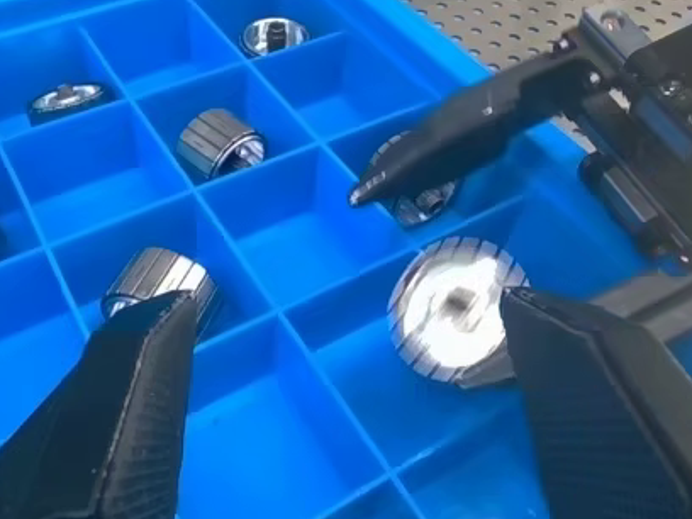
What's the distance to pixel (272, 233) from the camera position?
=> About 257 mm.
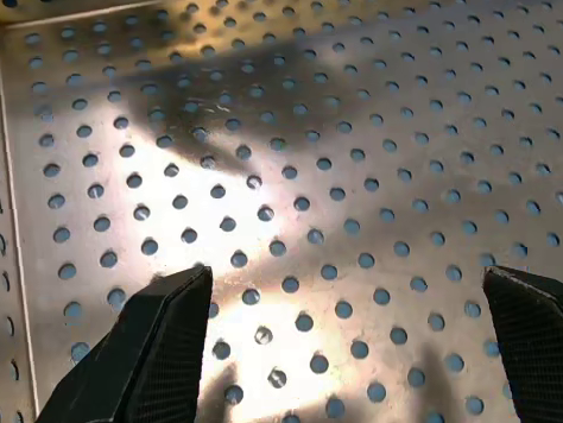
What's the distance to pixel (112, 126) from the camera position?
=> About 211 mm.
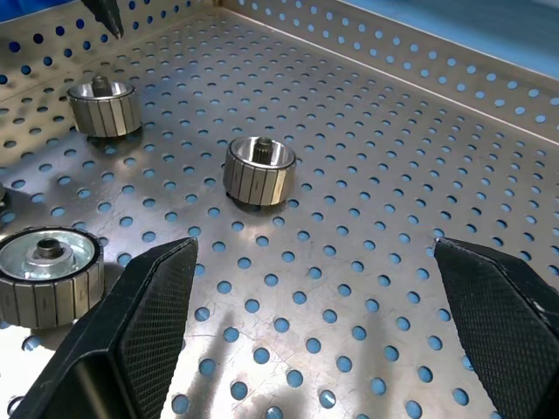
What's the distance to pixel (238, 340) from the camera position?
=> About 142 mm.
